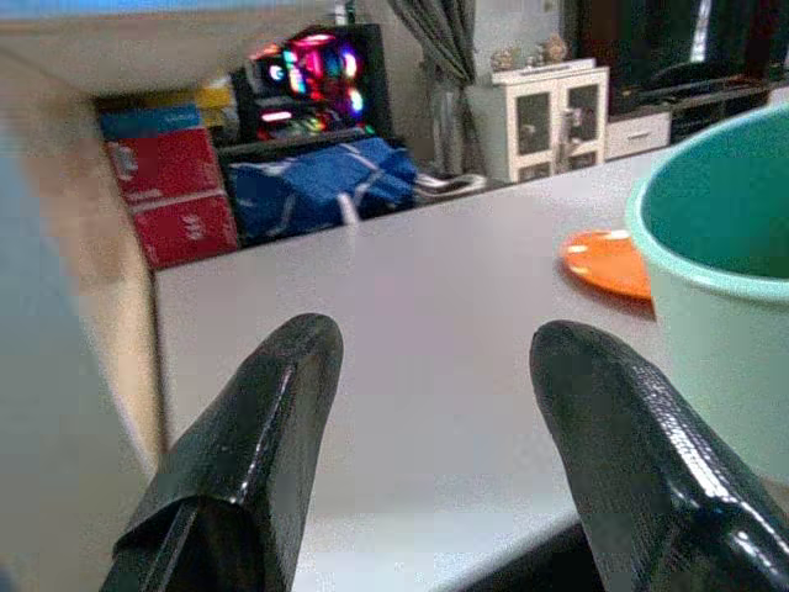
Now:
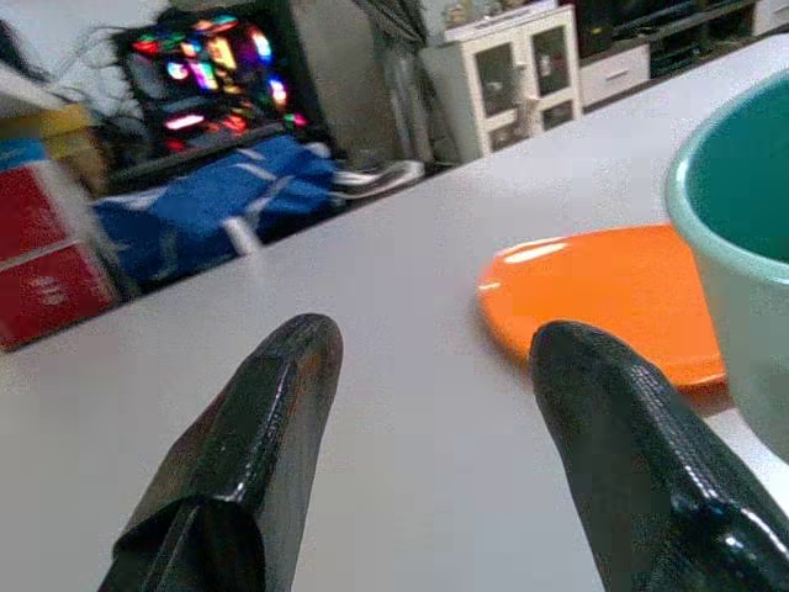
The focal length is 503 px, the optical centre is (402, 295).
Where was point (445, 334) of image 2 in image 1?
[546, 277]
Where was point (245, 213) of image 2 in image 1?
[353, 192]
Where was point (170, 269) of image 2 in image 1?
[281, 228]
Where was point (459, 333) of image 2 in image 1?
[556, 277]
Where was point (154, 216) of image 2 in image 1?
[286, 182]
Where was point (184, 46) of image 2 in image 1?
[286, 53]
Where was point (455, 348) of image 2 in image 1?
[556, 284]
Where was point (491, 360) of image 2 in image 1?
[584, 290]
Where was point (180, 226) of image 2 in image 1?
[303, 193]
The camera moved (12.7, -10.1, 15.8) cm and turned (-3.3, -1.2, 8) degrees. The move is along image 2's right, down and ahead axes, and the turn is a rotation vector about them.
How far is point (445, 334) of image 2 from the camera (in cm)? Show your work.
In image 1: (546, 277)
Lens distortion: small
Without the rotation = (546, 277) rotated by (3.3, 1.2, -8) degrees = (552, 227)
Parallax in x = 552 - 445 = 107 px
Pixels from centre = 552 - 402 = 150 px
Depth = (focal length * move right - pixels from centre * move ahead) / parallax = (503 * 12.7 - 150 * 15.8) / 107 = (6388.1 - 2370) / 107 = 4018.1 / 107 = 37.6 cm
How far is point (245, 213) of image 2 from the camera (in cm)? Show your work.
In image 1: (353, 192)
Lens distortion: small
Without the rotation = (353, 192) rotated by (3.3, 1.2, -8) degrees = (347, 169)
Parallax in x = 347 - 245 = 102 px
Pixels from centre = 347 - 402 = -55 px
Depth = (focal length * move right - pixels from centre * move ahead) / parallax = (503 * 12.7 - (-55) * 15.8) / 102 = (6388.1 - (-869)) / 102 = 7257.1 / 102 = 71.1 cm
